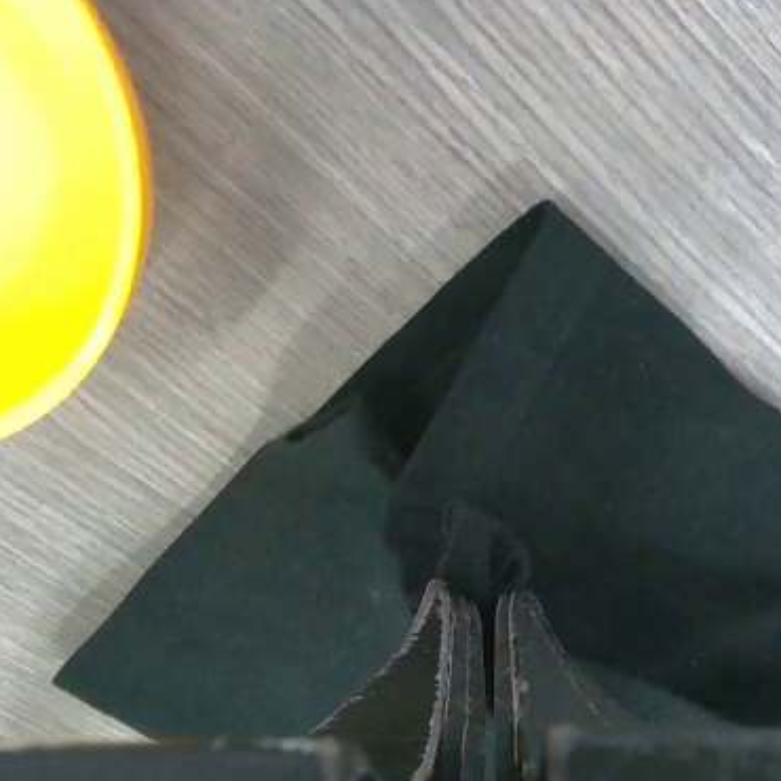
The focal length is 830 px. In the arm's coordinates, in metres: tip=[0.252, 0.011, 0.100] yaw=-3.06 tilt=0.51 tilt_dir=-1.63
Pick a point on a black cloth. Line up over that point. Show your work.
Black cloth: pixel (541, 435)
Where the gripper would land: (463, 464)
Offset right in the image ≈ 0.022 m
Offset up in the image ≈ 0.006 m
Image right, in the arm's axes = (cos(yaw), sin(yaw)) = (cos(-3.06), sin(-3.06)) = (-0.997, -0.082)
Image up, in the arm's axes = (-sin(yaw), cos(yaw)) = (0.082, -0.997)
Move = offset right * image right + offset up * image up = 0.022 * (-0.997, -0.082) + 0.006 * (0.082, -0.997) = (-0.021, -0.008) m
New position = tip + move = (0.252, 0.011) + (-0.021, -0.008) = (0.231, 0.003) m
Length of the move = sqrt((-0.021)^2 + (-0.008)^2) = 0.022 m
Lined up before the move (within 0.02 m)? 0.022 >= 0.02, so no
